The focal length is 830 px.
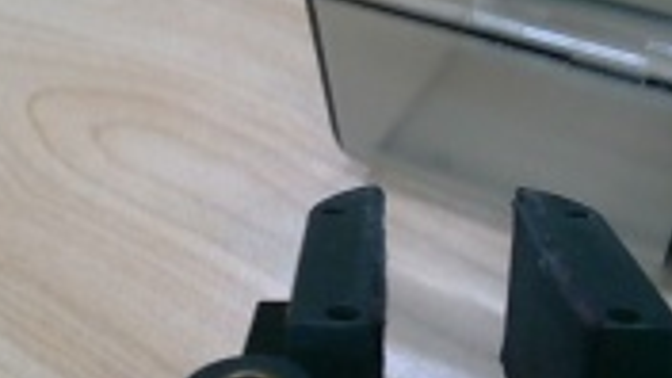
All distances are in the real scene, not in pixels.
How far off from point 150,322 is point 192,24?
0.281ft

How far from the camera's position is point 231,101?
0.182 meters

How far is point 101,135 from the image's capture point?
0.589 feet

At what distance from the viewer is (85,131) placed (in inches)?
7.15

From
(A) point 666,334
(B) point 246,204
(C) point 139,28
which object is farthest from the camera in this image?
(C) point 139,28

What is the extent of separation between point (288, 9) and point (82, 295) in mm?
88

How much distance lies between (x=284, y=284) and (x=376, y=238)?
5.7cm

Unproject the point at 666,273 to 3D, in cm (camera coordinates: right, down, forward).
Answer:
(5.6, 1.4, 13.7)

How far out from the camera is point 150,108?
0.603 feet

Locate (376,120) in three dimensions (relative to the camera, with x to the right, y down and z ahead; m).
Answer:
(0.008, -0.012, 0.153)

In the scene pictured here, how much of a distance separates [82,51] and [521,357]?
0.474 ft

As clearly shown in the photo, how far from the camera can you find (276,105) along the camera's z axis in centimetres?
17.9

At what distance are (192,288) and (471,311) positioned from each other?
0.049 meters

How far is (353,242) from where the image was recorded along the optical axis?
0.295 feet

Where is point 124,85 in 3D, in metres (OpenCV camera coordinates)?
(-0.047, -0.023, 0.191)

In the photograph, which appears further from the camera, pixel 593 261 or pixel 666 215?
pixel 666 215

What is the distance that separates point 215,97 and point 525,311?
0.355ft

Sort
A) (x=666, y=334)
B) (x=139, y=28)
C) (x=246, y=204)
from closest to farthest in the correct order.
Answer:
(x=666, y=334)
(x=246, y=204)
(x=139, y=28)

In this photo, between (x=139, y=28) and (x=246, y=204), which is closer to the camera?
(x=246, y=204)

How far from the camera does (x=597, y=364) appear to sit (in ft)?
0.234

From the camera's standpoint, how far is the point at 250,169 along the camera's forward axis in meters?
0.167

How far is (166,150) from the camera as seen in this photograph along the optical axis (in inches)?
6.84

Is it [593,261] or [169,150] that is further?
[169,150]
